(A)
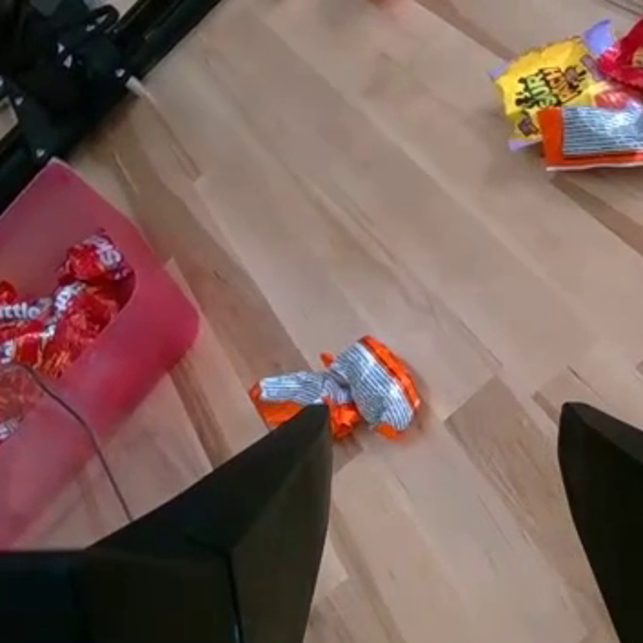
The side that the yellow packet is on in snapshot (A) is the right.
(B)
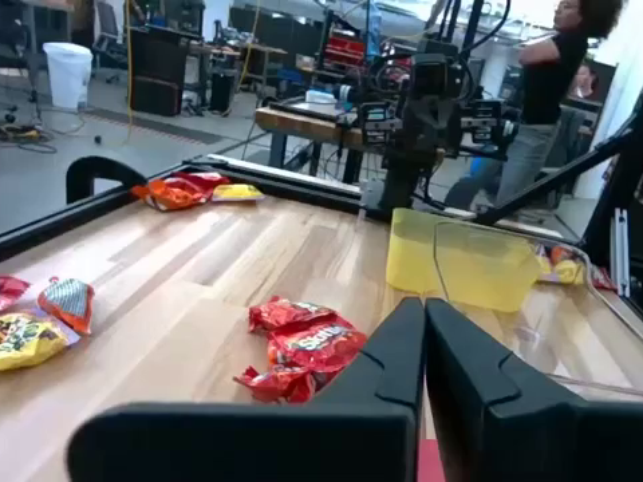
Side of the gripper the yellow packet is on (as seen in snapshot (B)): left
